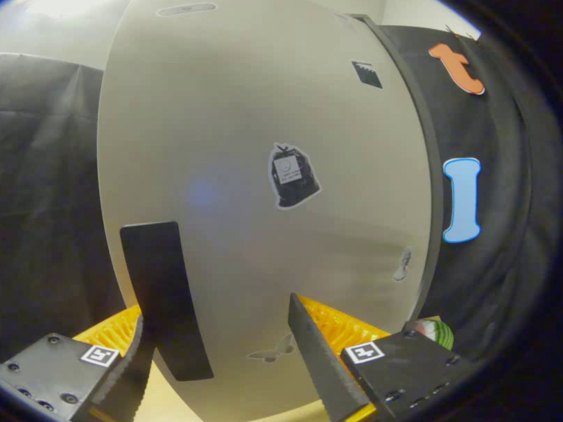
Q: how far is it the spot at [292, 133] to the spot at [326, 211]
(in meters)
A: My estimate is 0.070 meters.
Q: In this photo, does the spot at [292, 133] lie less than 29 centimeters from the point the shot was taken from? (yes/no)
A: Yes.
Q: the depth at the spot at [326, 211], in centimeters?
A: 16.8 centimeters or so.
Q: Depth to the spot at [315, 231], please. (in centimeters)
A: The spot at [315, 231] sits about 16.5 centimeters away.
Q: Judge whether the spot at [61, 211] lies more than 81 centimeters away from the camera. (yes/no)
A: No.
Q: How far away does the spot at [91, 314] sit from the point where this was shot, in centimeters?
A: It's about 50.9 centimeters away.
